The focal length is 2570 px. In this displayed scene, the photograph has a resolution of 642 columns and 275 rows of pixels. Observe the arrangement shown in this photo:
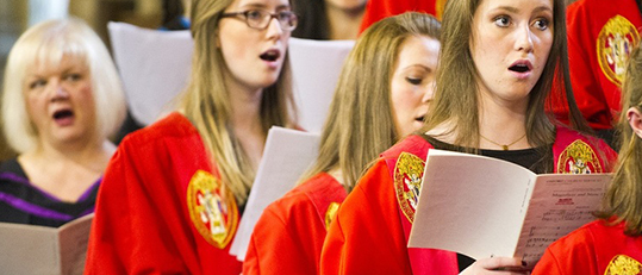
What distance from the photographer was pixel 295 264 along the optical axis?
6.87 meters

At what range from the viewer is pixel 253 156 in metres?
8.11

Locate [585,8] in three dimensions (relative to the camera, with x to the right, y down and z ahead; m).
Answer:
(0.74, -0.36, 7.15)

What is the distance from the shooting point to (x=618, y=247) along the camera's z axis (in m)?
5.33

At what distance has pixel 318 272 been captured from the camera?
6885 mm

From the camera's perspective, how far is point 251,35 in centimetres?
813

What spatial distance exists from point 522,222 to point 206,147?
2.73 meters

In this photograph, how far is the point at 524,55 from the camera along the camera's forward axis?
18.9 ft

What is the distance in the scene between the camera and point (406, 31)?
6.98 metres

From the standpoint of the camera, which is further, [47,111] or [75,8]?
[75,8]

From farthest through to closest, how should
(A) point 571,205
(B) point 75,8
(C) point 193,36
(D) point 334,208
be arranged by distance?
(B) point 75,8 → (C) point 193,36 → (D) point 334,208 → (A) point 571,205

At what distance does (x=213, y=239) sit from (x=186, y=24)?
317 centimetres

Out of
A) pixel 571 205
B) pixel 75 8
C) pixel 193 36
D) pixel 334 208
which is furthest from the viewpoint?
pixel 75 8

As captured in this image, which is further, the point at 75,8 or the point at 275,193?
the point at 75,8

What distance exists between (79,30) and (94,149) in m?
0.52

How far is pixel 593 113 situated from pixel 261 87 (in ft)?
5.07

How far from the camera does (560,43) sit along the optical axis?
5960 mm

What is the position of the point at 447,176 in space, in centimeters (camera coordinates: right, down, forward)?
(26, 8, 528)

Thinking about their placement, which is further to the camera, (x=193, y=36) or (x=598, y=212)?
(x=193, y=36)

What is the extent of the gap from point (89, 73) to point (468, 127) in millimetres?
3981

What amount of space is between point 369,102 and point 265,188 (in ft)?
2.04

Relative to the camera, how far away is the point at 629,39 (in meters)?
7.05

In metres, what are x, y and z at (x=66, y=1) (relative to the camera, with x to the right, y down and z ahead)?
(-2.17, -1.16, 21.89)
